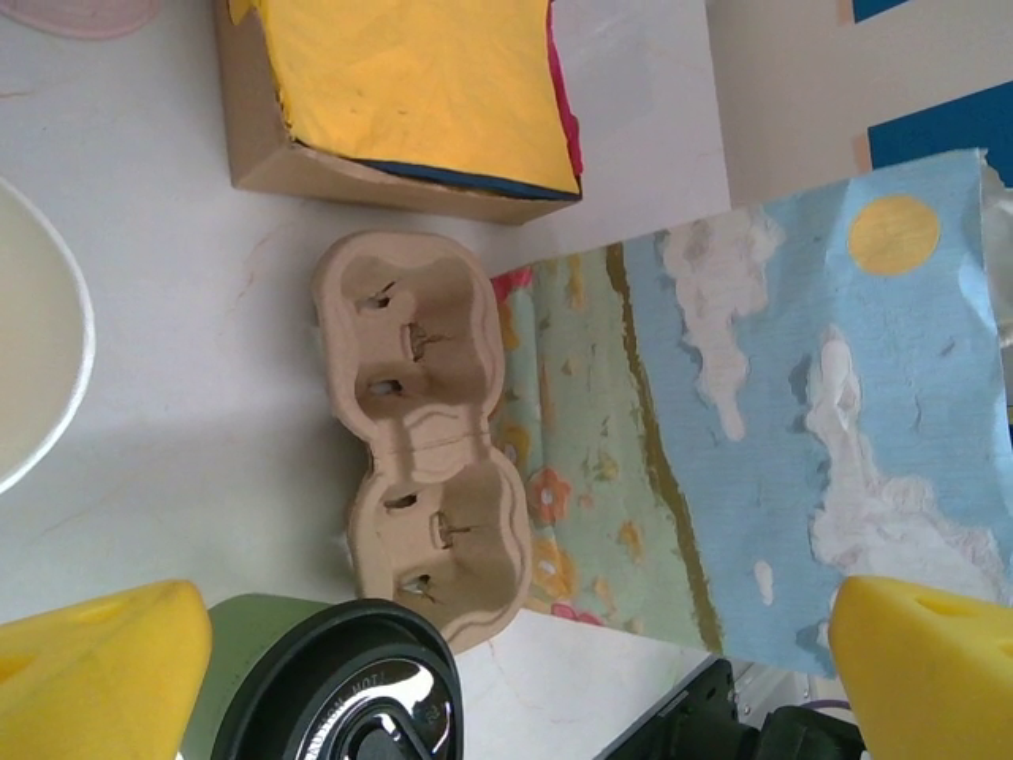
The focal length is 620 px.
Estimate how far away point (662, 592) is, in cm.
30.6
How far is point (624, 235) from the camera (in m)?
0.54
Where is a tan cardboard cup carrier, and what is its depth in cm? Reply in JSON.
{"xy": [405, 301], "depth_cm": 35.4}
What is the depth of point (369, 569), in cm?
27.8
